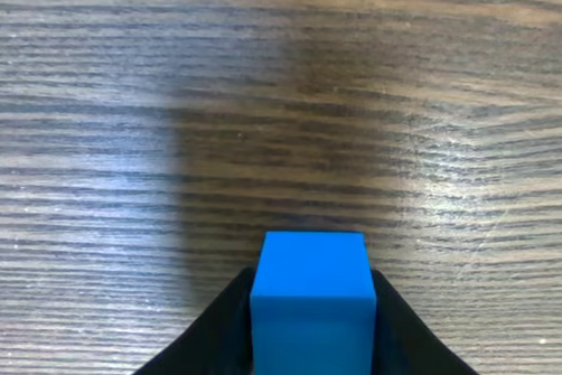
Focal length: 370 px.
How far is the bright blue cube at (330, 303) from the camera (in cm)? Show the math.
True size: about 2.5 cm
Edges: (251, 303), (375, 303)
Size in the image = 375 - 251 = 124 px
Depth = focal length * true size / size in the image = 370 * 2.5 / 124 = 7.5 cm
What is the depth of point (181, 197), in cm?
9.4
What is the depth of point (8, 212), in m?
0.10
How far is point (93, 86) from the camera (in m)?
0.09
